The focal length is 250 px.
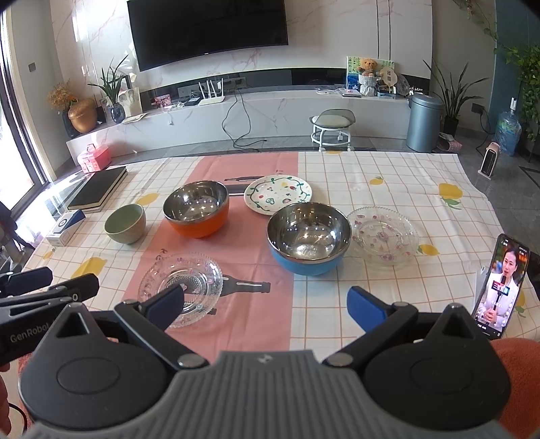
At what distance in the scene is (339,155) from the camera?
2.254ft

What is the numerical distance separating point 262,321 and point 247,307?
3.3 cm

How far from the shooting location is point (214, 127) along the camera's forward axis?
5.947 ft

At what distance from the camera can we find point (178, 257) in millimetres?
446

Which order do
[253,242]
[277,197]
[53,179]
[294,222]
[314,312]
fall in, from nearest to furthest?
[314,312] < [294,222] < [253,242] < [277,197] < [53,179]

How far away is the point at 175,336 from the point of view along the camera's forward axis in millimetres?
333

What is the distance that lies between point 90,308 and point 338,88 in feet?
6.745

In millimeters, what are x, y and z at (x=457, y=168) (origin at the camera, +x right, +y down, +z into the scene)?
(597, -185, 607)

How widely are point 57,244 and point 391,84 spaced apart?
217.1cm

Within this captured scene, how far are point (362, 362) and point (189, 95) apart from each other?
2.241 meters

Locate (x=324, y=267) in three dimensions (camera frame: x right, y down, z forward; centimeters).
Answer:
(8.1, 5.7, 34.5)

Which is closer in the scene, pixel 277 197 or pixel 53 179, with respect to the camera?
pixel 277 197

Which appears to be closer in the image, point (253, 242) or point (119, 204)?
point (253, 242)

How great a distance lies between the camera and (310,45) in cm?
152.1

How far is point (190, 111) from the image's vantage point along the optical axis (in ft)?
5.666

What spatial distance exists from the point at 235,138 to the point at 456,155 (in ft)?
5.142

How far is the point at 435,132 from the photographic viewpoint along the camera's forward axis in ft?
4.585

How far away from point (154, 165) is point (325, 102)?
1.338m

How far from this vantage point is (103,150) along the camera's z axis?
1.842 m

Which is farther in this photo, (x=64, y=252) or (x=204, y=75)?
(x=204, y=75)

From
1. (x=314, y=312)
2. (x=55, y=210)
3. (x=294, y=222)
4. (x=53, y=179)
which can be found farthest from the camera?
(x=53, y=179)

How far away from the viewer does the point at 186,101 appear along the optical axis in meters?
1.842

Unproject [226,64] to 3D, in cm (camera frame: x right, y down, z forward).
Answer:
(-31.1, -128.3, 168.0)
